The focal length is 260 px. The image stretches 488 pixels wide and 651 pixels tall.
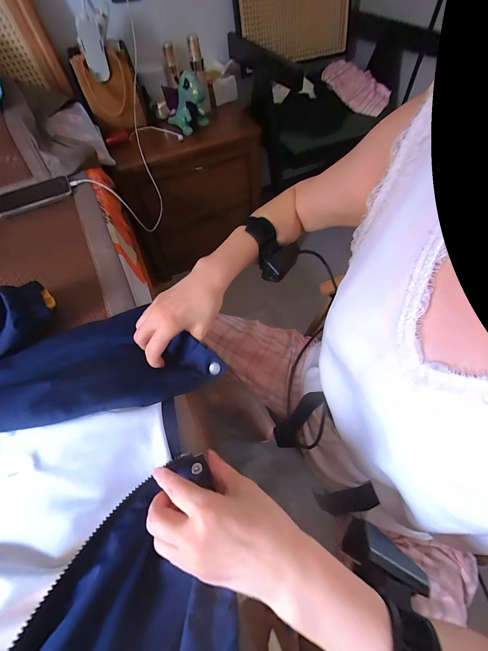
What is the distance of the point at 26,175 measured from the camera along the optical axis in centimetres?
61.6

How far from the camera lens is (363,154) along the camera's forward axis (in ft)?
0.921

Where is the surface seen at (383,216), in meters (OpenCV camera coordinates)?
(0.130, -0.101, 0.244)

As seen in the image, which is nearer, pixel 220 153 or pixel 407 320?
pixel 407 320

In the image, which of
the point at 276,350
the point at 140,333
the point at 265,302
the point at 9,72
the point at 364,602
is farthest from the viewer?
the point at 265,302

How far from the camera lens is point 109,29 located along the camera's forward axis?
2.428 ft

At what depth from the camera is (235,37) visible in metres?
0.855

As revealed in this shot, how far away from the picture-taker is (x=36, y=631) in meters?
0.196

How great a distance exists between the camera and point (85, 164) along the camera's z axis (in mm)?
650

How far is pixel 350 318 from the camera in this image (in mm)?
270

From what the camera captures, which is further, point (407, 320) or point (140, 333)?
point (140, 333)

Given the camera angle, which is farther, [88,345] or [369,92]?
[369,92]

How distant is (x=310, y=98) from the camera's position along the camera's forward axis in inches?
36.52

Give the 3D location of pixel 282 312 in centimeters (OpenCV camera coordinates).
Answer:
(24.4, -8.3, 165.5)

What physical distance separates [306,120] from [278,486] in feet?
3.787

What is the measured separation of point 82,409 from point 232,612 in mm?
232

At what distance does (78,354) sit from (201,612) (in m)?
0.300

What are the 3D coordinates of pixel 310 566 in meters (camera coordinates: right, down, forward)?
(0.052, 0.186, 0.203)

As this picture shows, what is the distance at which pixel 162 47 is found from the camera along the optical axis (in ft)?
2.818

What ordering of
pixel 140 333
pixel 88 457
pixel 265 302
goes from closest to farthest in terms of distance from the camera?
1. pixel 88 457
2. pixel 140 333
3. pixel 265 302

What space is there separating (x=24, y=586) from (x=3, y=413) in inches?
6.02

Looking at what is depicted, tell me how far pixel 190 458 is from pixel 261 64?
1.244 metres

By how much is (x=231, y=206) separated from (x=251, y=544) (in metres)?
0.969
